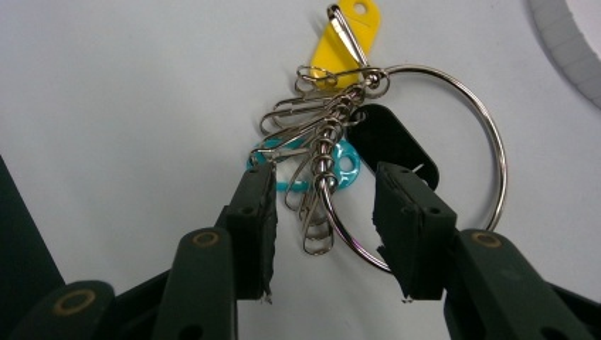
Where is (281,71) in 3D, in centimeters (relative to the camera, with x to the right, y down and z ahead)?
(-0.8, -4.4, 13.6)

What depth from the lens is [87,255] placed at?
0.127 metres

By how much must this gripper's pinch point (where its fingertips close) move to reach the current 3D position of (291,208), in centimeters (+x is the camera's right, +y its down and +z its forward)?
(-1.2, 0.8, 1.7)

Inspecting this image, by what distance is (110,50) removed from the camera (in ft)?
0.434

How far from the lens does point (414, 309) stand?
133 mm

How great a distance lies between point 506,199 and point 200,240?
13.6 centimetres

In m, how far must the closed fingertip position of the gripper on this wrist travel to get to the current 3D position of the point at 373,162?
0.032

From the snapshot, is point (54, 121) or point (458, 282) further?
point (54, 121)

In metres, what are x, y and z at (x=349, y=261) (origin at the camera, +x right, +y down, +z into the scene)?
(0.022, 0.039, 0.133)

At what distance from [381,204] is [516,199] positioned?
0.283 ft

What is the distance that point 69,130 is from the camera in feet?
0.424

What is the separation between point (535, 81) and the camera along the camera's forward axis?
0.143m

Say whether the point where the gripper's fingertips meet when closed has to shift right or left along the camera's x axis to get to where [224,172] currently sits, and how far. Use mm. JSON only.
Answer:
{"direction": "left", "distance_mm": 41}

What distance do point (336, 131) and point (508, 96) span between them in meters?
0.087

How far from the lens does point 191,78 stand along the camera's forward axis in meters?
0.133

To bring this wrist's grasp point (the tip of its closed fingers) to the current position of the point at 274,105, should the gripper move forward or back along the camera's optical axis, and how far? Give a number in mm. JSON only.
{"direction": "forward", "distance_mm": 22}

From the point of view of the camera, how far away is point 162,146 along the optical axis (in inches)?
5.16

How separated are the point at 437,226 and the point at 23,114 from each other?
16.3cm

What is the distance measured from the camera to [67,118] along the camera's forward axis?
0.130 m

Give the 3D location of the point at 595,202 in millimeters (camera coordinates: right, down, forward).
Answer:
(136, 14, 141)

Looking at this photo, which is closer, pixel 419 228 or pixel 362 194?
pixel 419 228

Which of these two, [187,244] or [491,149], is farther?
[491,149]

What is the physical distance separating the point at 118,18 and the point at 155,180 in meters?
0.073

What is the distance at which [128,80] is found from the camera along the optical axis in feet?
0.433
